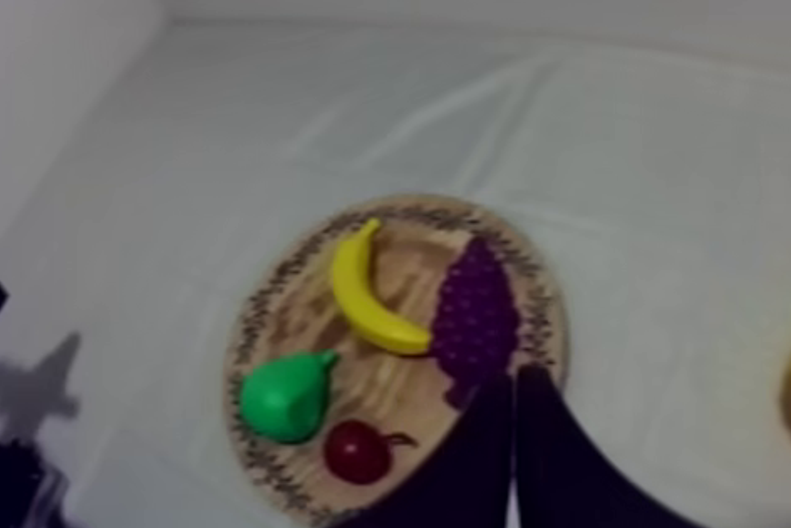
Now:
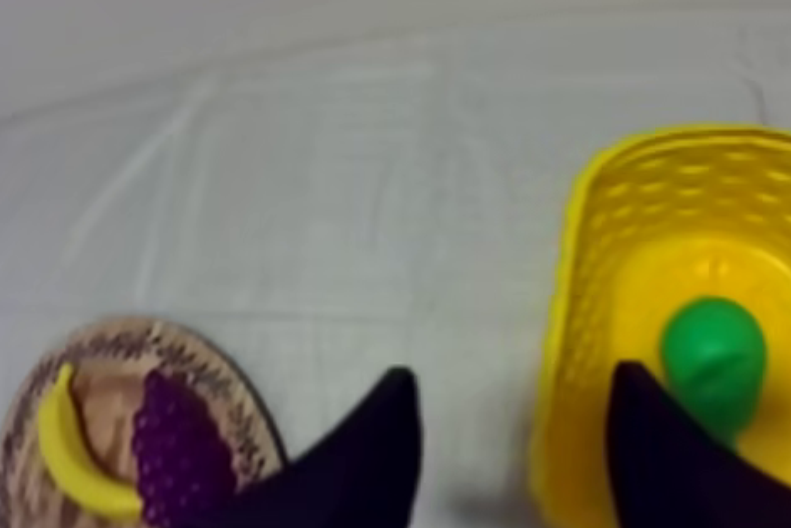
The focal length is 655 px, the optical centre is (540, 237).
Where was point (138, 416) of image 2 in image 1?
[453, 267]
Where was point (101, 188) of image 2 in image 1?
[439, 99]
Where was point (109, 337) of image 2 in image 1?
[425, 209]
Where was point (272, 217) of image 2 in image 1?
[599, 162]
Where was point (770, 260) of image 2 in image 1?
out of view
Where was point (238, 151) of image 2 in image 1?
[577, 107]
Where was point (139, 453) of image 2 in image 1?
[446, 295]
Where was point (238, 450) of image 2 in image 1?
[528, 320]
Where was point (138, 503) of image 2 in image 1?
[425, 336]
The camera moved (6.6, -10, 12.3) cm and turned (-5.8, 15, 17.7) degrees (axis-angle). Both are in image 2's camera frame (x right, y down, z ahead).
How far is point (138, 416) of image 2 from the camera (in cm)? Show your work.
Match in image 1: (453, 267)
Lens distortion: too large to triangulate
Depth by eye ≈ 34.5 cm
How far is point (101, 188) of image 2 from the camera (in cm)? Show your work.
Match in image 1: (439, 99)
Lens distortion: too large to triangulate
Depth by eye ≈ 48.2 cm
